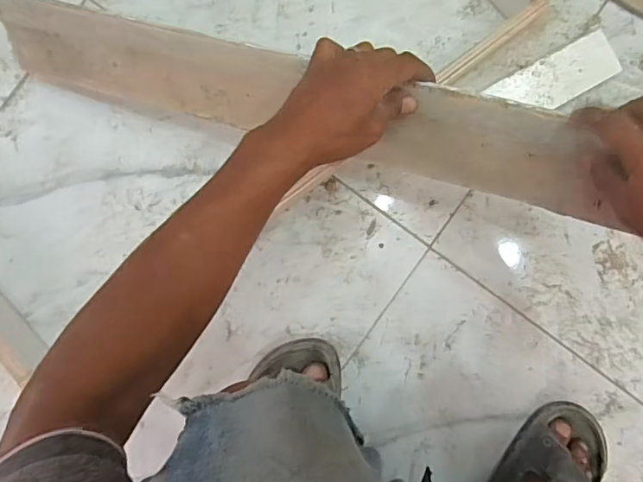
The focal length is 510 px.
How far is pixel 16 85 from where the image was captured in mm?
608

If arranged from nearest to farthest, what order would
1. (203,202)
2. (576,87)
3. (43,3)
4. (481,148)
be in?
(203,202) → (481,148) → (43,3) → (576,87)

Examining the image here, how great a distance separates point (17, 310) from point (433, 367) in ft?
1.58

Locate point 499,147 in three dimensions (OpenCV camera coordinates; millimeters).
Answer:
(147, -77, 405)

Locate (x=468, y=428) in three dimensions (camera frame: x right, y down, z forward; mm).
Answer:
(179, 226, 607)

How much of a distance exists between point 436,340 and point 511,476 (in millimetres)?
170

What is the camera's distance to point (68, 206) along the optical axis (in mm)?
607

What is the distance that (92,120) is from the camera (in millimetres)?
607

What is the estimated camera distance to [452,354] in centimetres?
60.3

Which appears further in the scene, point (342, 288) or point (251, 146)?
point (342, 288)

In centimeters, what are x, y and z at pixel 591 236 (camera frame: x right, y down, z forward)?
(32.8, -0.6, 59.1)

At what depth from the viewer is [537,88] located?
573 millimetres

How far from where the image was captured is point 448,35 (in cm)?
59.3

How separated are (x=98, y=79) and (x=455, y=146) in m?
0.37

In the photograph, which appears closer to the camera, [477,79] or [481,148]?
[481,148]

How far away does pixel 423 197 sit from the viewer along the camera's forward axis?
600mm

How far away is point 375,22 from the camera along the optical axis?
0.60 meters

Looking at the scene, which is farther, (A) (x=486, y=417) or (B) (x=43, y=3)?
(A) (x=486, y=417)

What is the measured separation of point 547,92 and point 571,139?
0.24 metres

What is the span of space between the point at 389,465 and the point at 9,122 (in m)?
0.60

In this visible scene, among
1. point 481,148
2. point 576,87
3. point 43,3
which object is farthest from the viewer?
point 576,87

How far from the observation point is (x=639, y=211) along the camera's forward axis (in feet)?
1.07

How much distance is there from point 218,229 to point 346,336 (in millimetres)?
304
